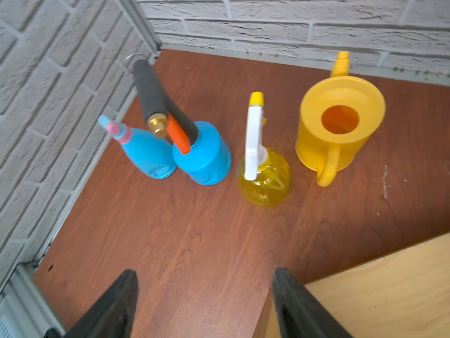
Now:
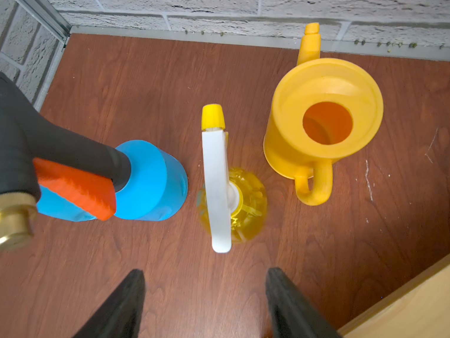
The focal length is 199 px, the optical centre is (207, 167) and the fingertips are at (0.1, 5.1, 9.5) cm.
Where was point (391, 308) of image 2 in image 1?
[374, 263]
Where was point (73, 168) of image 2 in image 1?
[174, 122]
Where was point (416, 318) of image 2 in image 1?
[393, 273]
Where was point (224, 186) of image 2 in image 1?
[256, 141]
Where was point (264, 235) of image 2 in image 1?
[285, 210]
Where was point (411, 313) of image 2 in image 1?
[391, 268]
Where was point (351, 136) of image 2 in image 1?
[356, 130]
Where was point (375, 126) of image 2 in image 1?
[376, 124]
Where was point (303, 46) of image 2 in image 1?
[335, 68]
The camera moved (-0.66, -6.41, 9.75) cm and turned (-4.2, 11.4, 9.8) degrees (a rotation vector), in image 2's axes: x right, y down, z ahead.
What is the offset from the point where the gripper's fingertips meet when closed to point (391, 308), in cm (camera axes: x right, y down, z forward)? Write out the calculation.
Match in image 1: (374, 263)
Lens distortion: small
Without the rotation = (374, 263) rotated by (4.2, -11.4, -9.8) degrees = (323, 213)
Disparity in y = 213 - 308 = -95 px
Pixels from centre = 213 - 167 = 46 px
Depth = (focal length * move down - pixels from centre * move ahead) / disparity = (199 * (-6.41) - 46 * 9.75) / (-95) = (-1275.59 - 448.5) / (-95) = -1724.09 / (-95) = 18.1 cm
Right of the camera: about 16.8 cm
Down from the camera: about 11.9 cm
From the fingertips = (right, down, depth) - fingertips = (16.8, 11.9, 18.1) - (0.1, 5.1, 9.5) = (16.7, 6.8, 8.6) cm
Would closing now pinch that exact spot? no
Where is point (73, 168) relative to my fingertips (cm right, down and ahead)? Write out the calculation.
Match in image 1: (174, 122)
Lens distortion: small, but non-square pixels can throw off triangulation
Depth: about 14.5 cm
Right of the camera = (x - centre x) * depth / focal length = (73 - 207) * 14.5 / 199 = -9.8 cm
Down from the camera = (y - centre y) * depth / focal length = (168 - 167) * 14.5 / 199 = 0.1 cm
From the fingertips = (right, down, depth) - fingertips = (-9.8, 0.1, 14.5) - (0.1, 5.1, 9.5) = (-9.9, -5.0, 5.0) cm
Would closing now pinch that exact spot? no
